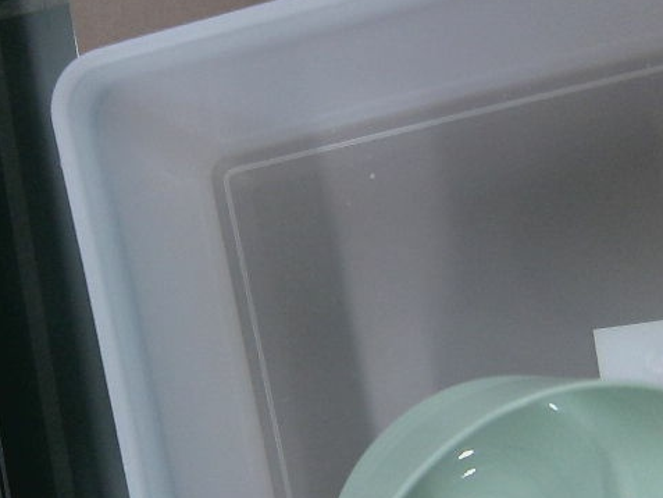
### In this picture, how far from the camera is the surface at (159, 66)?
16 cm.

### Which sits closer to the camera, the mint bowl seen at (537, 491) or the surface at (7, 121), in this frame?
The mint bowl seen at (537, 491).

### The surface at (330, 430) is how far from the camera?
25 cm.

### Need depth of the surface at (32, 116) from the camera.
113 cm.

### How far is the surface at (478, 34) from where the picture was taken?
20 cm.

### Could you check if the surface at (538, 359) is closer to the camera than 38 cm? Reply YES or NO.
YES.

